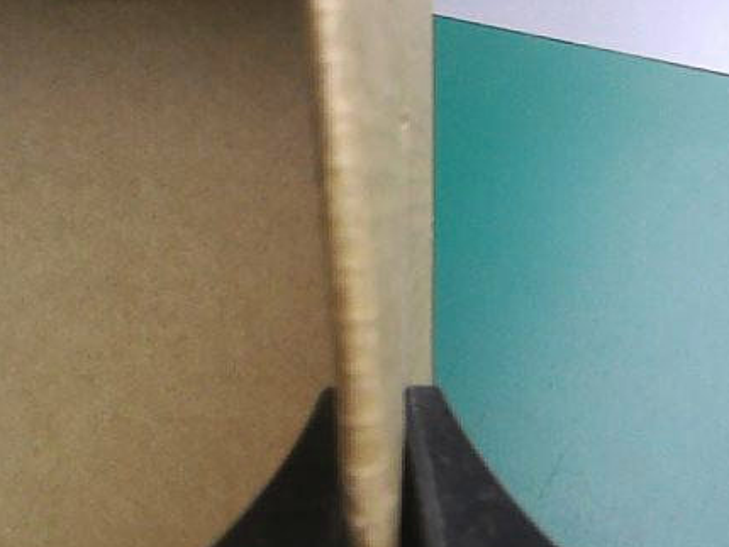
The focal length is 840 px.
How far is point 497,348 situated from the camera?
0.499m

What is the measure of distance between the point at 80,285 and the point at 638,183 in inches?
16.36

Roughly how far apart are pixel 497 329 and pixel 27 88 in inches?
13.72

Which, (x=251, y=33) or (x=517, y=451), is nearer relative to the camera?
(x=251, y=33)

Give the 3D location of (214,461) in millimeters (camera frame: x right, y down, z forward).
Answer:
(-36, 45, 206)

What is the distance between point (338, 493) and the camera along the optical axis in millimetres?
90

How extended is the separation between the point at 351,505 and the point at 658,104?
53.9 cm

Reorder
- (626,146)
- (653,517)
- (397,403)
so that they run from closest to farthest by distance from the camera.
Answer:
(397,403), (653,517), (626,146)

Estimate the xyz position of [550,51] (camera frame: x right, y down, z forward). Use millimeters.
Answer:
(137, -164, 609)

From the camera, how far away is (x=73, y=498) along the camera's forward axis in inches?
8.50

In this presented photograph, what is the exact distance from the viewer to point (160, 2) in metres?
0.197

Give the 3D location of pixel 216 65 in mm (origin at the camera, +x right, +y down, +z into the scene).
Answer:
(-35, -49, 196)

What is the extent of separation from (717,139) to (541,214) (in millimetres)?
126

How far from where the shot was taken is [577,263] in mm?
517

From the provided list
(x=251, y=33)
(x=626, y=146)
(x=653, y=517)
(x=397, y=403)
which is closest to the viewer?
(x=397, y=403)

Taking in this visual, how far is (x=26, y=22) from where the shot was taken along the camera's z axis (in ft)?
0.675

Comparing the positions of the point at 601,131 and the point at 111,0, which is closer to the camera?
the point at 111,0

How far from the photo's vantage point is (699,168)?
536 millimetres

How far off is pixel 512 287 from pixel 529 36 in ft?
0.708

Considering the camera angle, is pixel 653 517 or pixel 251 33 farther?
pixel 653 517

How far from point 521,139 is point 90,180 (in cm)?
41.3

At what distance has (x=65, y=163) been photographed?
20.7 cm

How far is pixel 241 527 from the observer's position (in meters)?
0.084
